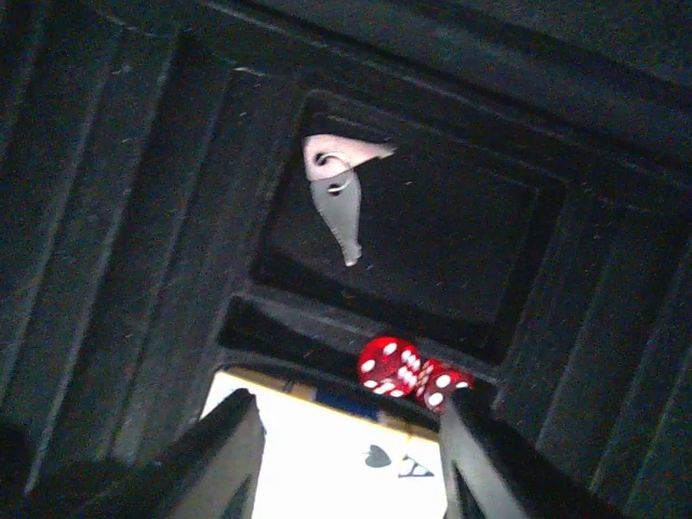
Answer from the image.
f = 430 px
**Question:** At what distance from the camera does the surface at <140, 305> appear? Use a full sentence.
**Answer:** The distance between the camera and the surface at <140, 305> comes out to 6.2 inches.

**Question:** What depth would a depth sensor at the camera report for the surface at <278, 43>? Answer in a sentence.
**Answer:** From where the picture was taken, the surface at <278, 43> is about 5.2 inches away.

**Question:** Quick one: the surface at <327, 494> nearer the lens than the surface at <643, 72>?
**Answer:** No

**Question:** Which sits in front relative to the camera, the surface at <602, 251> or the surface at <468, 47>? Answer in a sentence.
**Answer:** Between the surface at <602, 251> and the surface at <468, 47>, the lens is nearest to the surface at <468, 47>.

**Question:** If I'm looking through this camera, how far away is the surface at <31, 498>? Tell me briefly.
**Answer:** The depth of the surface at <31, 498> is 5.8 inches.

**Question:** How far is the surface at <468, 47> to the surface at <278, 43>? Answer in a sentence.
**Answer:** A string stretched from the surface at <468, 47> to the surface at <278, 43> would measure 2.3 inches.

